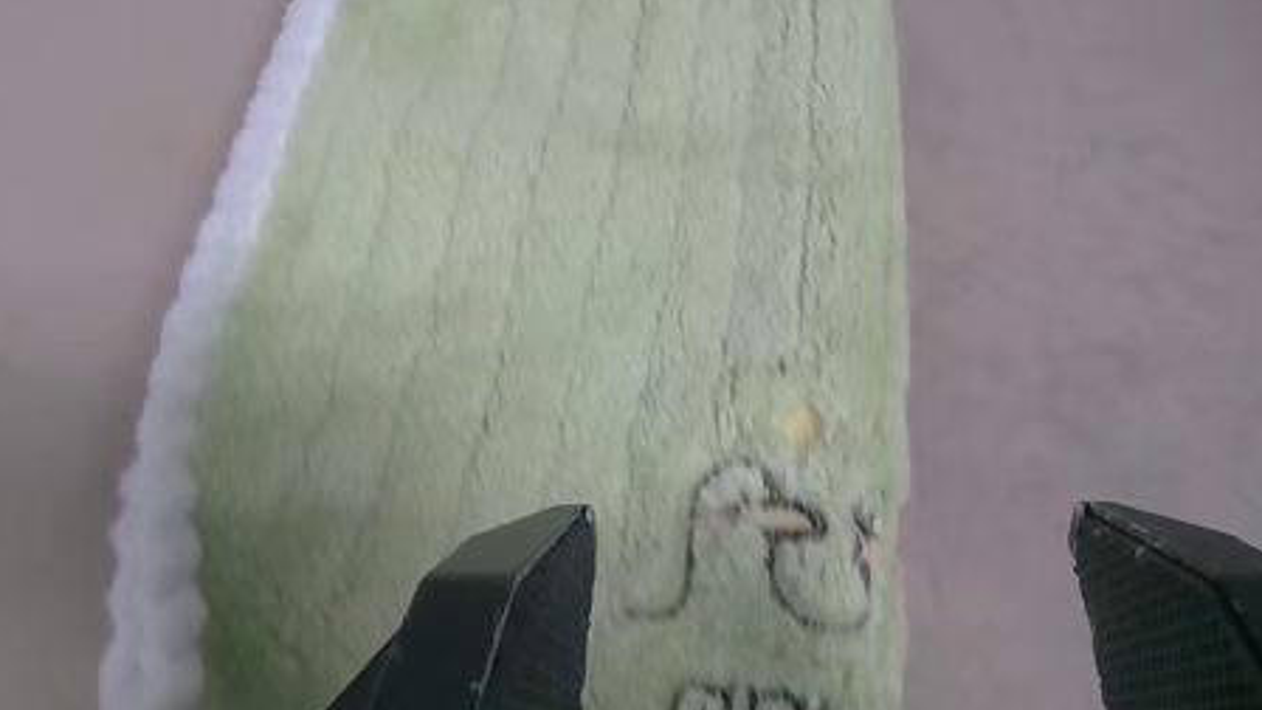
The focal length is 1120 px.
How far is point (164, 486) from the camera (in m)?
0.154
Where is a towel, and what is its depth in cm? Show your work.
Position in the image: (550, 240)
Endpoints: (139, 445), (905, 445)
Apparent size = 905 - 139 = 766 px
True size ≈ 11.8 cm
Depth = focal length × true size / apparent size = 1120 × 11.8 / 766 = 17.3 cm
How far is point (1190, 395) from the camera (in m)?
0.206
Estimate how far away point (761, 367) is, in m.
0.182
